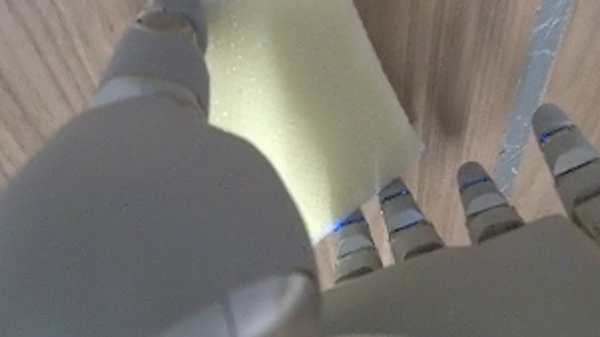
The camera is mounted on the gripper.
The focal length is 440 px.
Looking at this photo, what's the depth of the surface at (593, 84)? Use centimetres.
23.2 centimetres

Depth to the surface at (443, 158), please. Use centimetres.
23.6 centimetres

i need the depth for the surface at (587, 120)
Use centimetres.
25.2 centimetres

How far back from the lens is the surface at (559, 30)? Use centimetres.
20.0 centimetres

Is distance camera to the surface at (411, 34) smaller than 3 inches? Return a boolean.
False

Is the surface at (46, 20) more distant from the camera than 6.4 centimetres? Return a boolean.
True

